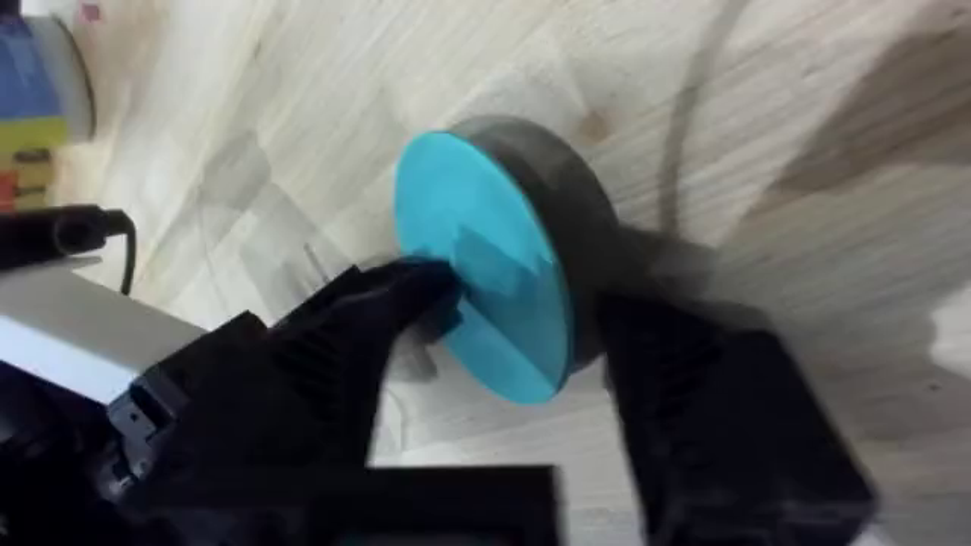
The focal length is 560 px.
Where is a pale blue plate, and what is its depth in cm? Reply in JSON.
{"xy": [466, 219], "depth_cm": 21.7}
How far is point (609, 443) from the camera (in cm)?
23.1
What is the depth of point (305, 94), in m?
0.290
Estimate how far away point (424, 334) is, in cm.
28.6
